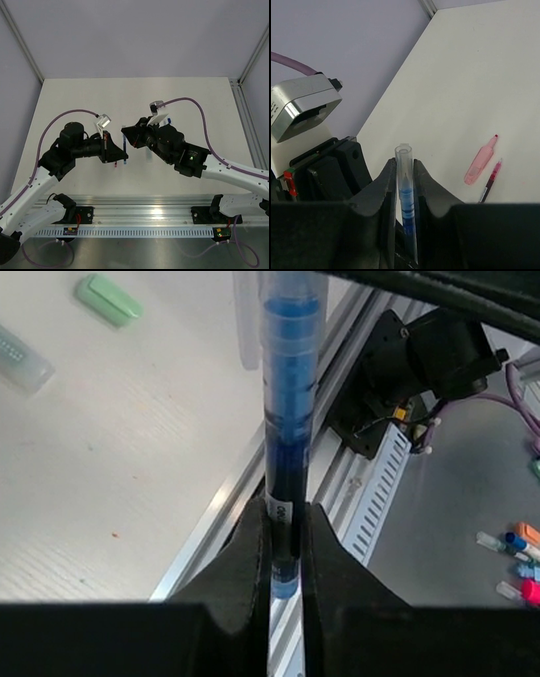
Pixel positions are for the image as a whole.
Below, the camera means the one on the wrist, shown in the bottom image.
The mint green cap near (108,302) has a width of 2.4 centimetres.
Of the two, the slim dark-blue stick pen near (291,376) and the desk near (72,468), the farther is the desk.
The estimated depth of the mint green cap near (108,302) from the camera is 37.5 centimetres.
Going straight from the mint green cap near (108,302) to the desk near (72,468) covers 12.5 centimetres.
